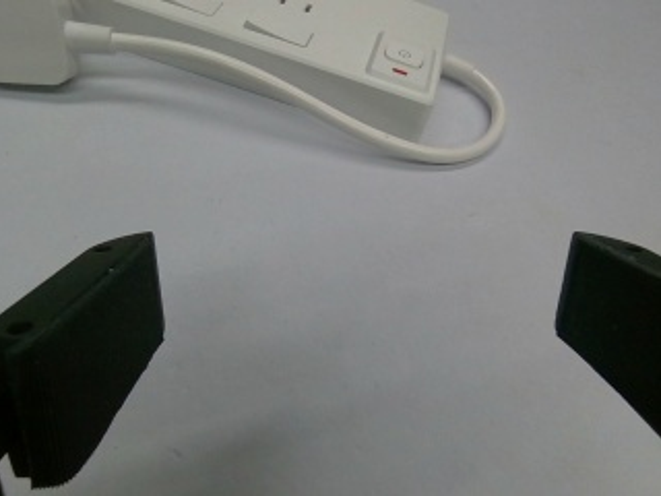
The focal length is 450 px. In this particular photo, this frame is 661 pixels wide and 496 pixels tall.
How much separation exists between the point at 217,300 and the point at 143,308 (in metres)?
0.063

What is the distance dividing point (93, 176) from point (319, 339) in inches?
4.08

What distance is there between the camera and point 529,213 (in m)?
0.200

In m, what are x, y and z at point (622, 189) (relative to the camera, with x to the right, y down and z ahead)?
(0.146, -0.029, 0.223)

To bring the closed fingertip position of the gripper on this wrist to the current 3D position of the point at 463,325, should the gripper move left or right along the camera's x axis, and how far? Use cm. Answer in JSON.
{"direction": "right", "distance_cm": 3.8}

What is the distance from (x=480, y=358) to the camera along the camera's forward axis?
0.511 ft

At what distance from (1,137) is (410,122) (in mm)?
164

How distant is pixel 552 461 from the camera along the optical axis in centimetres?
14.1

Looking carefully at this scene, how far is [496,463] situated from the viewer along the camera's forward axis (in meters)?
0.137

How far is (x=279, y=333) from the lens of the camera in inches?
5.77

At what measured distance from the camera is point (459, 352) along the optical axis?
0.510ft

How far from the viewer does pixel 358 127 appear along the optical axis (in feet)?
0.625

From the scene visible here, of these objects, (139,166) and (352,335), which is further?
(139,166)

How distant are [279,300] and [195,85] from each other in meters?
0.115

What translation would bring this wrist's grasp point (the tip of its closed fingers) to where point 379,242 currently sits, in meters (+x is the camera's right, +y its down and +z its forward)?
(0.009, -0.010, 0.061)

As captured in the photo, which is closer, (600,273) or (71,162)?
(600,273)

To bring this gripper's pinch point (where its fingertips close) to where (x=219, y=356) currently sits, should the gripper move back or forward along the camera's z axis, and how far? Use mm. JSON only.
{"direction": "forward", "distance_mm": 25}

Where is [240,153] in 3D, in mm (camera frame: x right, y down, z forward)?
(-38, -39, 187)

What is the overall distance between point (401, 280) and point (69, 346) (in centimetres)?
12.1

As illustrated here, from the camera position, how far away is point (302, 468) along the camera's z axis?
126mm

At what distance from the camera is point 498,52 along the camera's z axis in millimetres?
272

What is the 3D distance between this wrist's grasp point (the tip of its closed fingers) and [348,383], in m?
0.046

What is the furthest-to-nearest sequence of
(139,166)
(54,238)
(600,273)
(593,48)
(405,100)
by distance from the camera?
(593,48) > (405,100) > (139,166) > (54,238) > (600,273)

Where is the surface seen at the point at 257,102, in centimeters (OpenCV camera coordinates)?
(-3.4, -6.7, 20.7)

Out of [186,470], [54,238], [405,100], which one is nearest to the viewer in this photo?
[186,470]

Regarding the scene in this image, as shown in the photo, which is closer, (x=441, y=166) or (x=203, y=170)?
(x=203, y=170)

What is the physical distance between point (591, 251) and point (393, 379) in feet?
0.255
